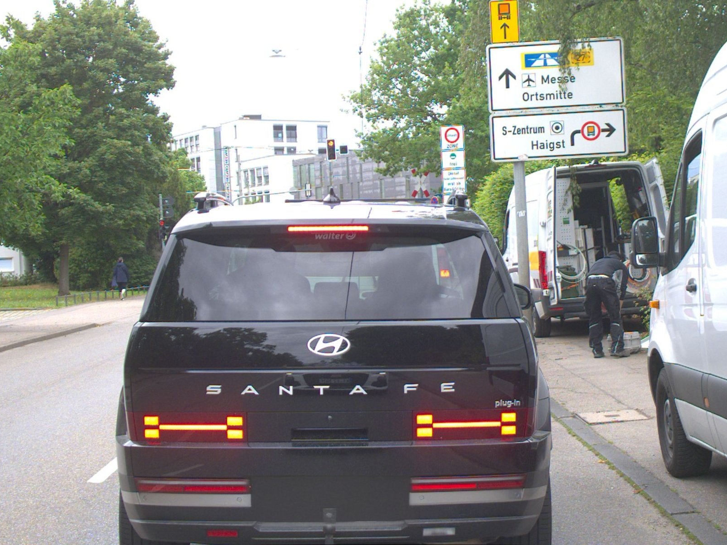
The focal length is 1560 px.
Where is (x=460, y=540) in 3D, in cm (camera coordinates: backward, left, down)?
(-602, -38, 103)

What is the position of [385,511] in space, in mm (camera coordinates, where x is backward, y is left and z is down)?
(-6043, -87, 919)

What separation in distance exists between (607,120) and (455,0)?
142ft

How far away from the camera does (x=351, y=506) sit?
607cm

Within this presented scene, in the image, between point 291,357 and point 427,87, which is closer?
point 291,357

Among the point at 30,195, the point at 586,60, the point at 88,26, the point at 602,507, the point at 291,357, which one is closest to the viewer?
the point at 291,357

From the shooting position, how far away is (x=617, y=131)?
22.7 m

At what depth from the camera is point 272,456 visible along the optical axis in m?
6.07

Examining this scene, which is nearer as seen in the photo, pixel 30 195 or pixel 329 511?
pixel 329 511

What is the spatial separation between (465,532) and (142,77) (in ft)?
188

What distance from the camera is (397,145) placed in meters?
64.1

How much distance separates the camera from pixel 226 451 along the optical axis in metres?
6.04

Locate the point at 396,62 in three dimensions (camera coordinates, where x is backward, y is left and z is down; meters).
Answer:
(-62.47, -1.35, -8.35)

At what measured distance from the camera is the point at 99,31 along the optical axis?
5906 centimetres

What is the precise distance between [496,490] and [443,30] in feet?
190

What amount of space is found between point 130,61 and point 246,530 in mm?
53460

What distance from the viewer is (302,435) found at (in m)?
6.08

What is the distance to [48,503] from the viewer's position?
935cm

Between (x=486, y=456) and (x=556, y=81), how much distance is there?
1723 cm

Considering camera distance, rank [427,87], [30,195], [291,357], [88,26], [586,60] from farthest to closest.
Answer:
[427,87]
[88,26]
[30,195]
[586,60]
[291,357]

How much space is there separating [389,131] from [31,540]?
5967cm

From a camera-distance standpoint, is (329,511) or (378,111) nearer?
(329,511)

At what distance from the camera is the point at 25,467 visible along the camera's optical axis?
1114cm
